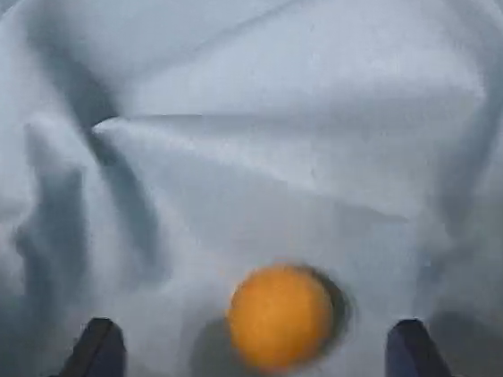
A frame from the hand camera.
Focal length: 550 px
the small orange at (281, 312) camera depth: 130 millimetres
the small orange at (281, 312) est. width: 26 millimetres
